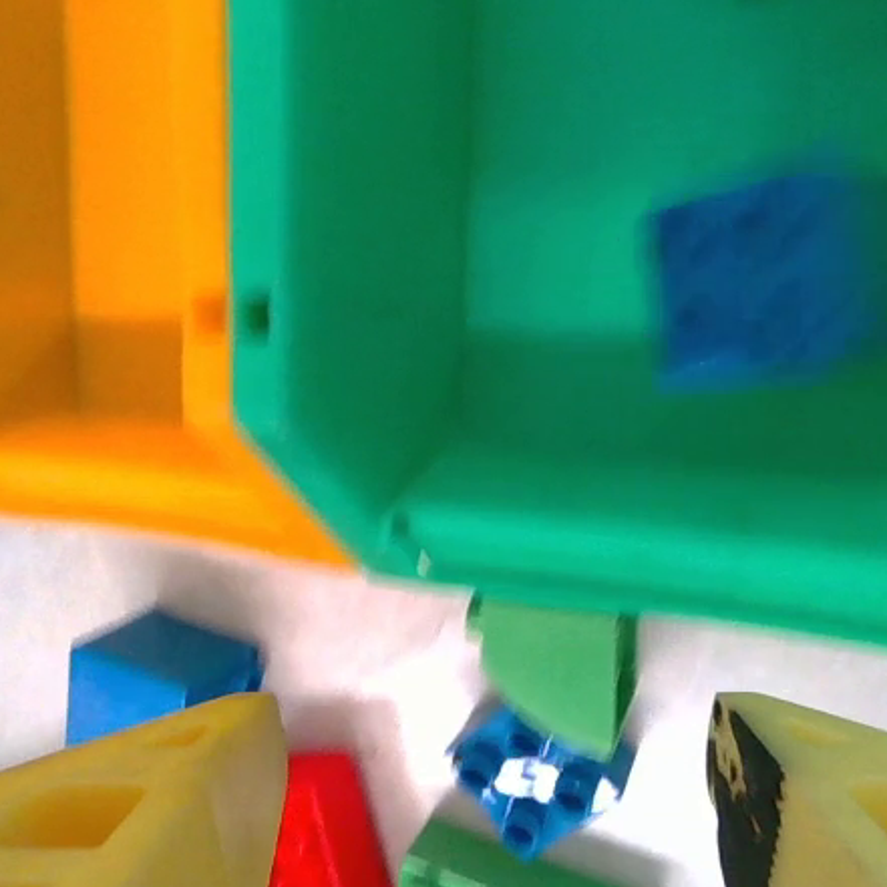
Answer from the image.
(1) If the camera image is displayed rotated a half-turn, which side, right or left, would the blue brick @ (153, 666) be on relative to the red lego @ (326, 867)? Answer in JSON.
Solution: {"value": "right"}
(2) If a robot asked for the item further left, in the camera's view, chose wrongly, which did it take, the blue brick @ (153, 666) or the red lego @ (326, 867)? Answer in JSON.
Solution: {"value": "the red lego"}
(3) Turn the image a quarter turn anticlockwise: which of the red lego @ (326, 867) or the blue brick @ (153, 666) is then nearer the left-hand edge? Answer in JSON.
Solution: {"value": "the blue brick"}
